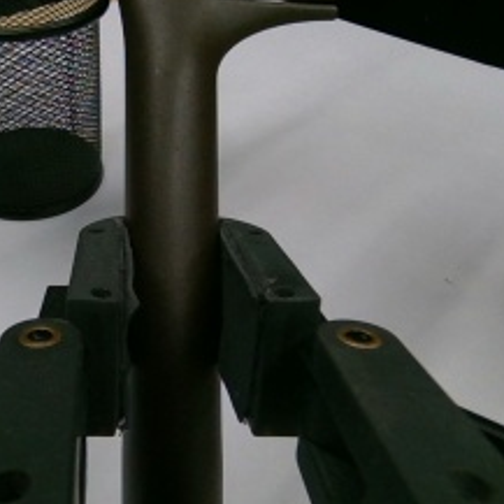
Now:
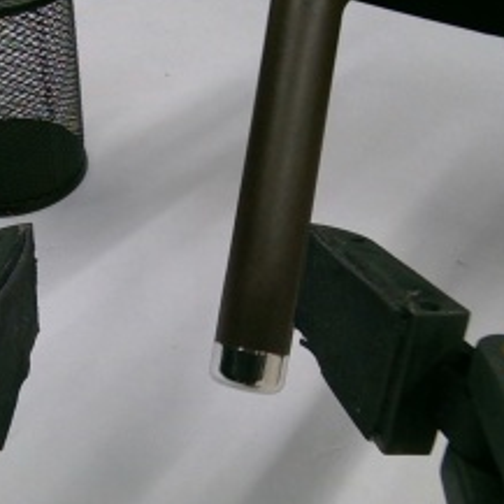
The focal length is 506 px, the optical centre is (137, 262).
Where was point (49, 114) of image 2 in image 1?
[70, 126]
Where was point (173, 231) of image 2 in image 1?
hidden
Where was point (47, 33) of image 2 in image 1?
[75, 54]
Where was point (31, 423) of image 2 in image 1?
hidden
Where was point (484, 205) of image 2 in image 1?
[474, 227]
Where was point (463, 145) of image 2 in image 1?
[458, 169]
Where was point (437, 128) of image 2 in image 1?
[434, 152]
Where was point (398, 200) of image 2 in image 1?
[393, 219]
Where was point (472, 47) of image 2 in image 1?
[472, 75]
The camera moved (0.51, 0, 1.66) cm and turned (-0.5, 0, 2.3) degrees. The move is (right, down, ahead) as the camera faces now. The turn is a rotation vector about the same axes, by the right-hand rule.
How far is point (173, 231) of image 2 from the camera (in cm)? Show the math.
Same point in image 1: hidden, so can't triangulate
Estimated depth: about 24.1 cm
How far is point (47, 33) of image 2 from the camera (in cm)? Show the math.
Same point in image 1: (75, 54)
Lens distortion: small
Without the rotation = (75, 54) rotated by (0.5, 0, -2.3) degrees = (66, 51)
Parallax in x = 66 - 47 = 19 px
Pixels from centre = 66 - 137 = -71 px
Depth = (focal length * move right - pixels from centre * move ahead) / parallax = (506 * 0.51 - (-71) * 1.66) / 19 = (258.06 - (-117.86)) / 19 = 375.92 / 19 = 19.8 cm
